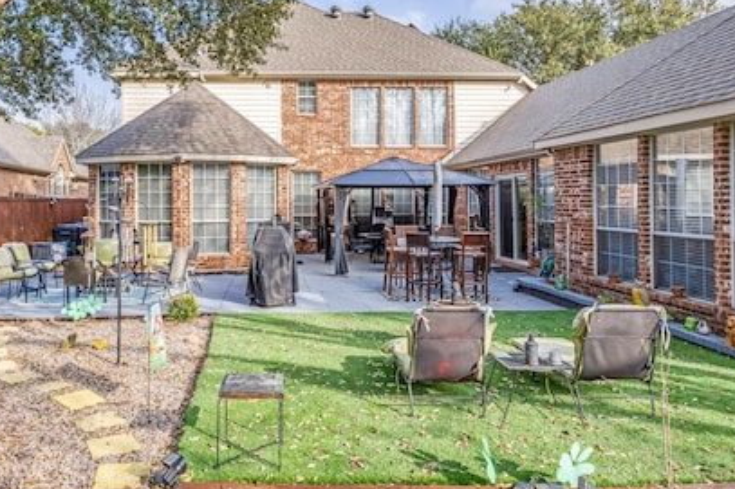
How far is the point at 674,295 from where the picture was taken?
9.19 metres

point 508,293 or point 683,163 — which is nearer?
point 683,163

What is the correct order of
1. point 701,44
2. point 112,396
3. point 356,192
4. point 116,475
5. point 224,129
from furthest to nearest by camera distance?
point 356,192, point 224,129, point 701,44, point 112,396, point 116,475

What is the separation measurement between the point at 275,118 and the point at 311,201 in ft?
10.1

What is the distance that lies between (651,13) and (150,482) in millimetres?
34933

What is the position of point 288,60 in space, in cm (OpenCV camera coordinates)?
(-272, -622, 1794)

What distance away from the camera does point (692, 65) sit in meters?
9.40

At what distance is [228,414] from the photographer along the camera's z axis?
5.03m

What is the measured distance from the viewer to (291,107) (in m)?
18.1

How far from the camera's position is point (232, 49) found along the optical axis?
35.0ft

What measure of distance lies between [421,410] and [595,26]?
32.1 meters

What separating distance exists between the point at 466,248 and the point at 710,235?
384cm

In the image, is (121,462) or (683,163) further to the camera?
(683,163)

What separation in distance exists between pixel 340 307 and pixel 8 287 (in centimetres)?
754

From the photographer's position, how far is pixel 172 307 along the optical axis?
8.56 metres

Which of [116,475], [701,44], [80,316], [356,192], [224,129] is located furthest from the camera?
[356,192]

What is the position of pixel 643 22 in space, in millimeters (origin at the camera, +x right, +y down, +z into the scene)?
(14674, -12089, 31079)

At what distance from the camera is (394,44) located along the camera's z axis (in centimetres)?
1971

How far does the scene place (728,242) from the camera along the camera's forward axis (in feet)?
26.3

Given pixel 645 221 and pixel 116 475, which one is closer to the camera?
pixel 116 475

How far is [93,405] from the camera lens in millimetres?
5152

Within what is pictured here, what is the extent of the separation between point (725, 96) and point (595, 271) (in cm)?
437

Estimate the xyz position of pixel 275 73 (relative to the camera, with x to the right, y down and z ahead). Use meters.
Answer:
(-3.09, -5.70, 17.61)
